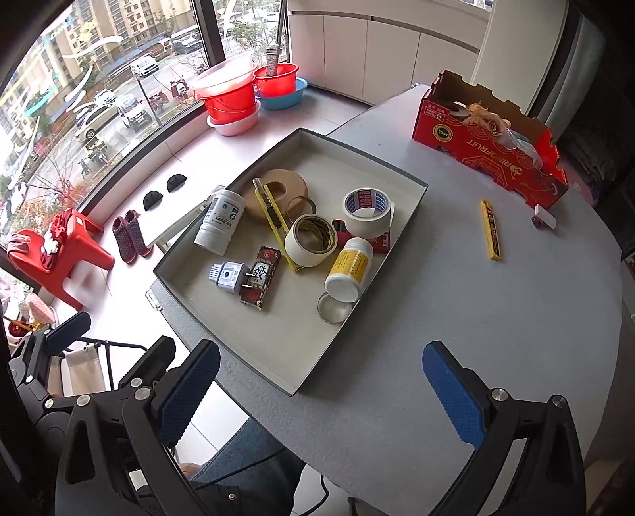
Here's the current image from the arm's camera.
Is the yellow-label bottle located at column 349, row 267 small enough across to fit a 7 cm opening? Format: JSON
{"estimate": true}
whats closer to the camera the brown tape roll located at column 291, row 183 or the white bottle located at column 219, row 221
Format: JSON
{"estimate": "white bottle"}
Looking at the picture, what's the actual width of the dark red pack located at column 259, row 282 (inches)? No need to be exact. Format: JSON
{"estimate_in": 1}
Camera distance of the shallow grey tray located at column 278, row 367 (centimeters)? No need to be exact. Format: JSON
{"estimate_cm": 23}
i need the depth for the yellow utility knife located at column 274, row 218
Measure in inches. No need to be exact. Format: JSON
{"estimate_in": 10}
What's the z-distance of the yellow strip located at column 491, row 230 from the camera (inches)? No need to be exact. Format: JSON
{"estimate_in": 11}
